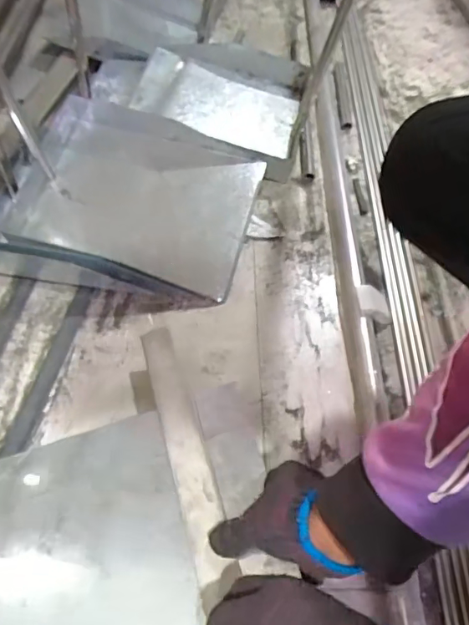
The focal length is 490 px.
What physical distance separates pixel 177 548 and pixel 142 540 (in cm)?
3.6

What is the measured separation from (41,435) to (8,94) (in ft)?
1.35

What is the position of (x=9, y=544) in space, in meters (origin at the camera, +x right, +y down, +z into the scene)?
(-0.219, 0.226, 0.479)

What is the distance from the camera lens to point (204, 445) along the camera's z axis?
1.659 ft

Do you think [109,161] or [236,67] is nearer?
[109,161]

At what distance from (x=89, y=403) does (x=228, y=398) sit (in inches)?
6.70

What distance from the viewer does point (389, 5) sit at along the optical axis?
48.67 inches

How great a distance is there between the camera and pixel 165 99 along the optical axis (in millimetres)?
865

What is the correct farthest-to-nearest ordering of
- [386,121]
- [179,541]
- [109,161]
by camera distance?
[386,121] > [109,161] > [179,541]

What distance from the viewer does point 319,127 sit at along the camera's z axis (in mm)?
885

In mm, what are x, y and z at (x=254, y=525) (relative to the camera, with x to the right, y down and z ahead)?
(17, 177, 409)

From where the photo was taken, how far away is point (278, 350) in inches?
24.78

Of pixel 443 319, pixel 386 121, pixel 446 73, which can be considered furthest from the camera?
pixel 446 73

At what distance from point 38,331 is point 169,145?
354 millimetres

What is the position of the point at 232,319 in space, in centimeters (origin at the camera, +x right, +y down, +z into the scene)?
(-0.2, 0.9, 65.3)

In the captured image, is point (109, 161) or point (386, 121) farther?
point (386, 121)

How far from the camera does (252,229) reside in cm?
74.6

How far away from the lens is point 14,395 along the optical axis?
58.4cm

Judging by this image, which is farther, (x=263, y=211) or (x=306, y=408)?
(x=263, y=211)

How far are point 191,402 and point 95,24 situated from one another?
3.509ft

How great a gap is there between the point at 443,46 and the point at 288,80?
1.386ft

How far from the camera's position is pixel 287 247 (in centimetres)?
73.1

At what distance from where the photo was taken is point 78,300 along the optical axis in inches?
26.11
